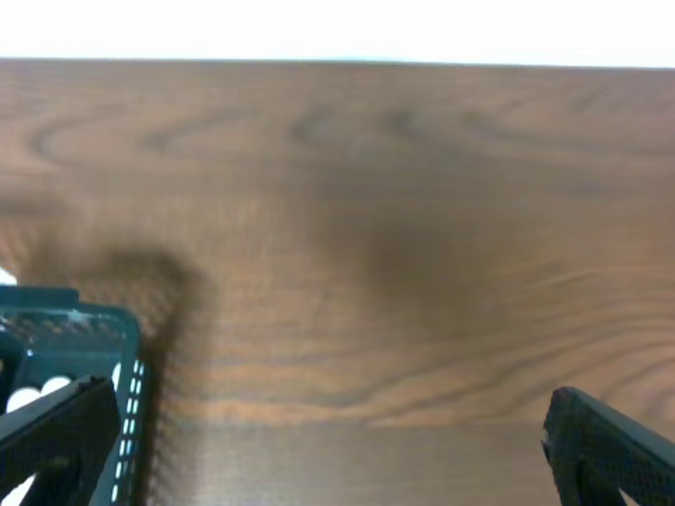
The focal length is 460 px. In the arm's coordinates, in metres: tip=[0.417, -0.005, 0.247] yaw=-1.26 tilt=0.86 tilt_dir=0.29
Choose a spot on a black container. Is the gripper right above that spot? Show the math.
Black container: at (2, 342)
Spot straight below the gripper: (320, 447)
Error right in the picture ≈ -0.222 m
Error up in the picture ≈ 0.063 m
Picture right, in the arm's axes = (cos(yaw), sin(yaw)) = (cos(-1.26), sin(-1.26)) = (0.306, -0.952)
Picture up, in the arm's axes = (-sin(yaw), cos(yaw)) = (0.952, 0.306)
Move = error right · picture right + error up · picture up = -0.222 · (0.306, -0.952) + 0.063 · (0.952, 0.306) = (-0.008, 0.231) m
New position = tip + move = (0.417, -0.005) + (-0.008, 0.231) = (0.409, 0.226) m
Length of the move = √((-0.008)² + 0.231²) = 0.231 m
Lined up (within 0.02 m)? 0.231 ≥ 0.02, so no
